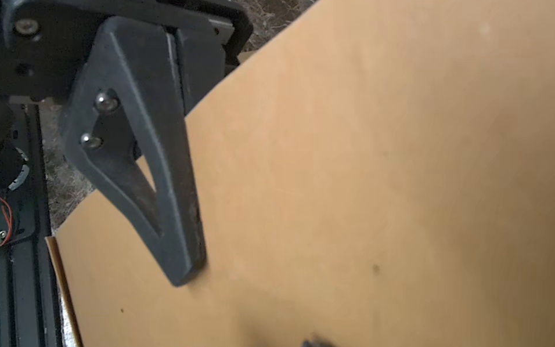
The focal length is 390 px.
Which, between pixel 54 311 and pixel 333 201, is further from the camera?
pixel 54 311

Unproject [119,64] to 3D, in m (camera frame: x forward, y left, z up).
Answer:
(0.119, 0.050, 0.032)

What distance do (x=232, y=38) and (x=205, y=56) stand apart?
42 mm

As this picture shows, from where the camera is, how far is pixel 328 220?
0.091m

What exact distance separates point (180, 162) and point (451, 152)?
0.269 ft

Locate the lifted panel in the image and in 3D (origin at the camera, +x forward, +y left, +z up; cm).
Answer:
(455, 191), at (7.1, -3.1, -0.3)

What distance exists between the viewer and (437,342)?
0.078m

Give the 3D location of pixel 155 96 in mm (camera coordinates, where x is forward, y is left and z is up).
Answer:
(122, 39, 23)

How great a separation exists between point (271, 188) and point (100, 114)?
7.3 centimetres

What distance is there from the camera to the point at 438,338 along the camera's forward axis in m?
0.077

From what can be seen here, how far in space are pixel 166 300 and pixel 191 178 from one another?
5.2cm

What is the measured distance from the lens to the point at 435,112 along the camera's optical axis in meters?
0.070

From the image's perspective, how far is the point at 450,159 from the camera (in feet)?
0.230

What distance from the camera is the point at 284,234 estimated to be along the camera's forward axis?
101 millimetres

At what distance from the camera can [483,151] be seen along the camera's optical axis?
6.6 centimetres

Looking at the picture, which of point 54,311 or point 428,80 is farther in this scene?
point 54,311

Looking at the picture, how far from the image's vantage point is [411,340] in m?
0.081

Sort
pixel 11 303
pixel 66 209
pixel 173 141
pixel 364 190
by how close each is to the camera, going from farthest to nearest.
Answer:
pixel 66 209 → pixel 11 303 → pixel 173 141 → pixel 364 190
